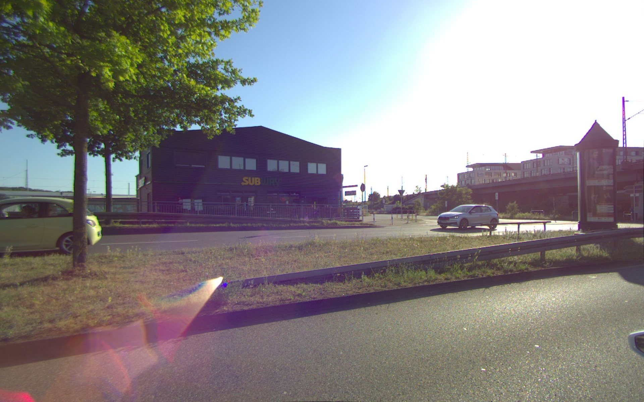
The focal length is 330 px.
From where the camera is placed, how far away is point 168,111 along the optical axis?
23.7 ft

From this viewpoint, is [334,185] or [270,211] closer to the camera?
[270,211]

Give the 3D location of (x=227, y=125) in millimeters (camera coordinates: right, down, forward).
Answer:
(-1955, -1510, 6679)

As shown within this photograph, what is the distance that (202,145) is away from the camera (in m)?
27.0

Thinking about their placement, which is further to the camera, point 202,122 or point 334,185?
point 334,185

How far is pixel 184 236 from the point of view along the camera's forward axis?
1239 cm

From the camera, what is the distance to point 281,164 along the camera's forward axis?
103 feet

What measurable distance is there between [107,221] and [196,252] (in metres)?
3.14

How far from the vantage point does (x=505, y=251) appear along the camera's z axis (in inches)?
307

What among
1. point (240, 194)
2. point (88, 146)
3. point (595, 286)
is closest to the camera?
point (595, 286)

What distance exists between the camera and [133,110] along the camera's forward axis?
23.3 feet

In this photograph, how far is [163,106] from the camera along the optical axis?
5904 mm

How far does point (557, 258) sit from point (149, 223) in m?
15.2

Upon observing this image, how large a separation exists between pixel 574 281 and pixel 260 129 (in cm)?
2697

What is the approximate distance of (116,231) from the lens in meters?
9.12

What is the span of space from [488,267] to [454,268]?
68 cm

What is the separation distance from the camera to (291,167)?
31804mm

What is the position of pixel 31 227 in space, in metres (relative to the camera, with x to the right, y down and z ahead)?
(-7.23, 0.58, 8.15)

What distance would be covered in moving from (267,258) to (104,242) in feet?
15.7

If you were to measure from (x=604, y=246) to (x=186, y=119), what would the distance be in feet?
40.8

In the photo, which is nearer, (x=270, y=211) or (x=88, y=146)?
(x=88, y=146)

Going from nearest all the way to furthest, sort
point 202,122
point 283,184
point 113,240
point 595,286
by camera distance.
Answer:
1. point 595,286
2. point 202,122
3. point 113,240
4. point 283,184

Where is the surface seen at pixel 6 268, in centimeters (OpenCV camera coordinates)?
(-570, 112, 592)
